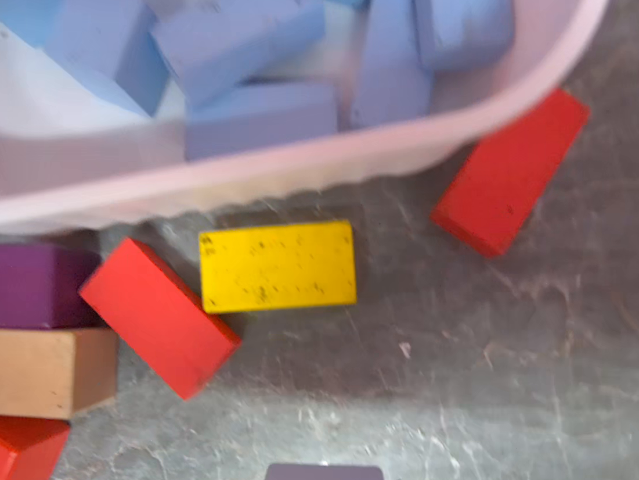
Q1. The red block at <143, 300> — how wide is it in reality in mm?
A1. 31

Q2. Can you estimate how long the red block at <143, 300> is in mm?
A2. 60

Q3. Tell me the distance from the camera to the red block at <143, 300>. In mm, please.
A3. 154

